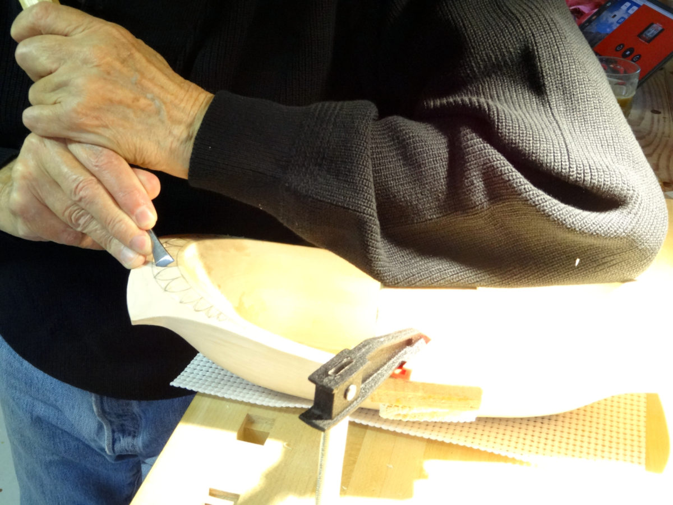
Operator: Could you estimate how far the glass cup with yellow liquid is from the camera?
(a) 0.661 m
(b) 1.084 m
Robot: b
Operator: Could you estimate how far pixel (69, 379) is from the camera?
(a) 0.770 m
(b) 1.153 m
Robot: a
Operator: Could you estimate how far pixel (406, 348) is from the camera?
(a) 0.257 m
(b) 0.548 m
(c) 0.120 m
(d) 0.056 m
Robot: b
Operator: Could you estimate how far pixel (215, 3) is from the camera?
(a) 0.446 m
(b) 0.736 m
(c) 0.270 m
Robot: b
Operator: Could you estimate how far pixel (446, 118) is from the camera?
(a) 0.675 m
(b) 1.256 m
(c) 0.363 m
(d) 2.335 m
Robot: a
